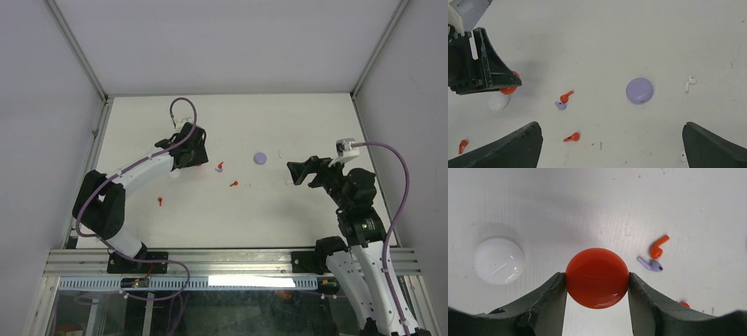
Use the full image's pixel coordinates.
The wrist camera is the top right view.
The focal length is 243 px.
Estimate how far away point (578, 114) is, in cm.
47.4
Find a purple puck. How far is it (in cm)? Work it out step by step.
Location: (638, 90)
Edges: (629, 100), (649, 81)
Size in the image = √((649 - 629)² + (100 - 81)²) = 28 px
True size ≈ 5.0 cm
Depth = focal length · true size / size in the image = 243 · 5.0 / 28 = 43.4 cm
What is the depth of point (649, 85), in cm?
43.1
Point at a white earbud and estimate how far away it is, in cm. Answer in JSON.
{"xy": [688, 82], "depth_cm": 42.4}
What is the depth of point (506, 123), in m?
0.53
